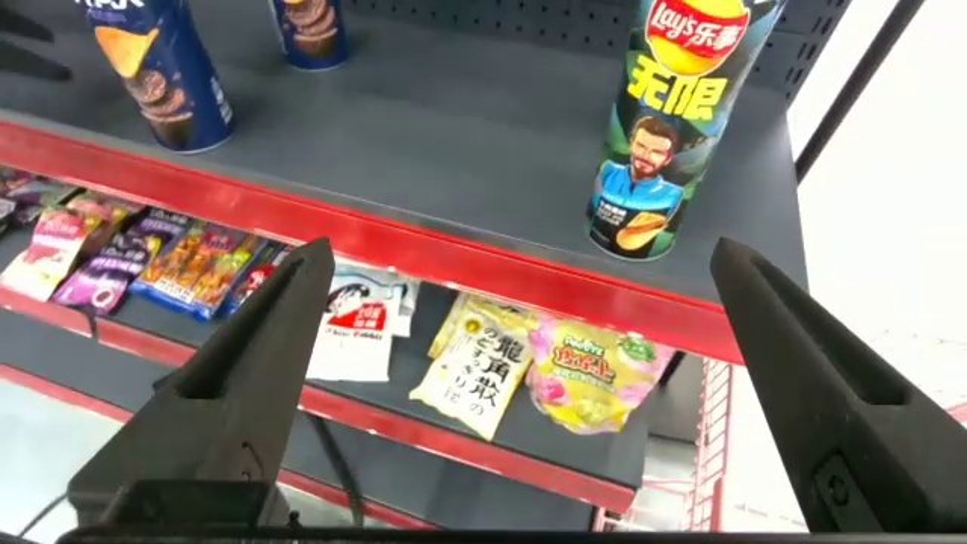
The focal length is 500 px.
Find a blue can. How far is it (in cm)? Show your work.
Pixel: (145, 35)
Edge pixels: (125, 84), (200, 44)
Size in the image = sqrt((200 - 125)**2 + (84 - 44)**2) = 85 px
True size ~ 5.7 cm
Depth = focal length * true size / size in the image = 500 * 5.7 / 85 = 33.5 cm
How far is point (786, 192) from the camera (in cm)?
37.9
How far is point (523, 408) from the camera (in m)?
0.718
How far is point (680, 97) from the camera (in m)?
0.230
